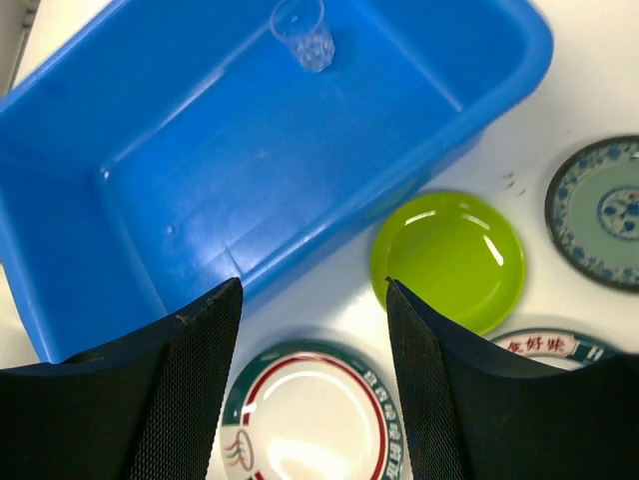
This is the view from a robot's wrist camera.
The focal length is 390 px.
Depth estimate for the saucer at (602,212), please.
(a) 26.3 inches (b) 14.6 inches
(b)
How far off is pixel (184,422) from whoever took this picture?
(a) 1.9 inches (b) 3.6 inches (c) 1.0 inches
(b)
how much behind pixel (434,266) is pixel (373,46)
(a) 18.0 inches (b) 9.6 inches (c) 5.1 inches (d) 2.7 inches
(d)
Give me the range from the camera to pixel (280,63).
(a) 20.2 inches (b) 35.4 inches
(a)
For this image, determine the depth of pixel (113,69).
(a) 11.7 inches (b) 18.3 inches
(b)
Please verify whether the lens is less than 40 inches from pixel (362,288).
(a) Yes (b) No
(a)
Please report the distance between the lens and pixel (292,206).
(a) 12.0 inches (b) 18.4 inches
(b)
